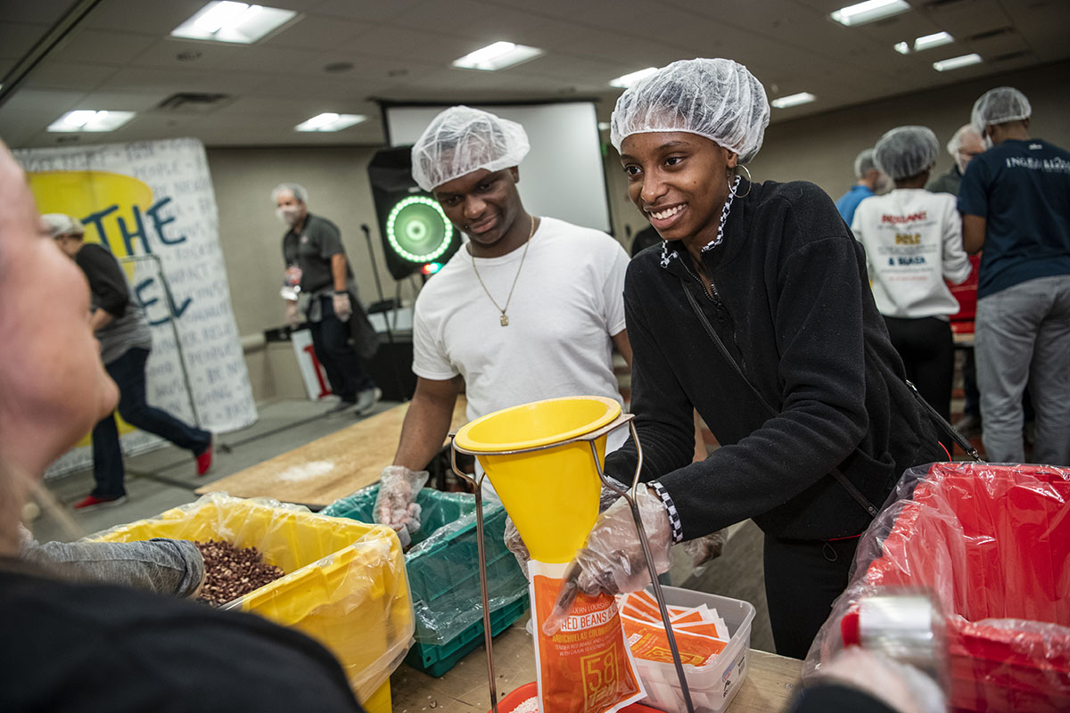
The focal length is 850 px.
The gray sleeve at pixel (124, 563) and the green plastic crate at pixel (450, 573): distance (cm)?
55
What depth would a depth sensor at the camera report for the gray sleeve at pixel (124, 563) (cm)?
133
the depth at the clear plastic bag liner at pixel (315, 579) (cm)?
133
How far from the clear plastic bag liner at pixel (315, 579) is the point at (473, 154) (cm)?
117
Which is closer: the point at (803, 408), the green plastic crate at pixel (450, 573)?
point at (803, 408)
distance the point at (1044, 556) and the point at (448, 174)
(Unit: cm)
149
